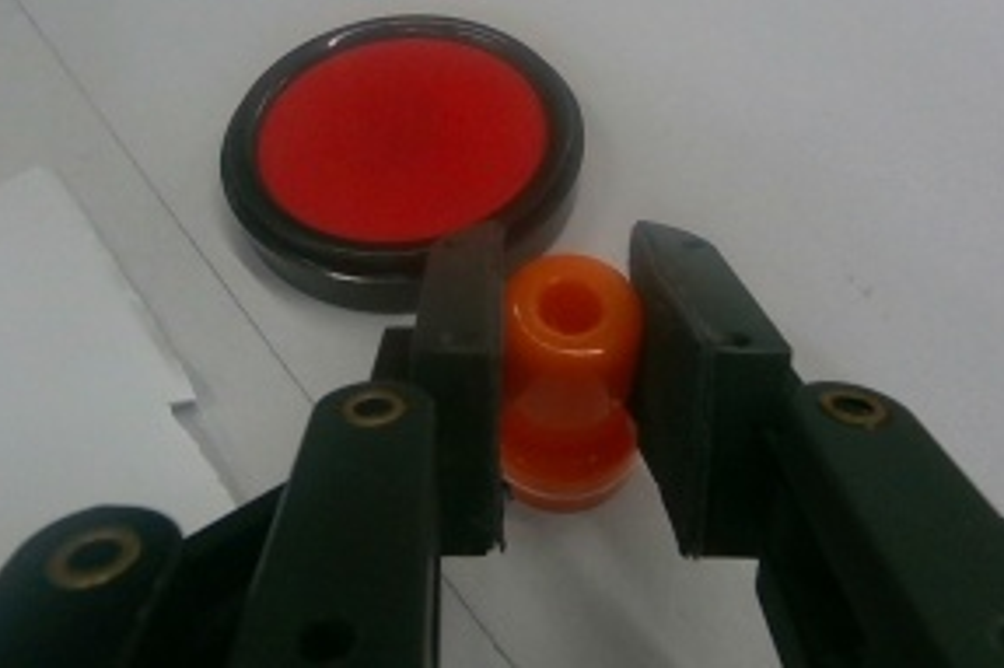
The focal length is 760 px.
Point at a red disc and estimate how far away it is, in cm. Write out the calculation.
Position in the image: (400, 152)
Endpoints: (260, 141), (547, 141)
Size in pixels = 547 - 260 = 287 px
True size ≈ 5.5 cm
Distance from the camera = focal length * true size / size in pixels = 760 * 5.5 / 287 = 14.6 cm
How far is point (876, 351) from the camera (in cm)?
12.8
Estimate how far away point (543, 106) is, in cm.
14.9
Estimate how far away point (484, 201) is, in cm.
13.5
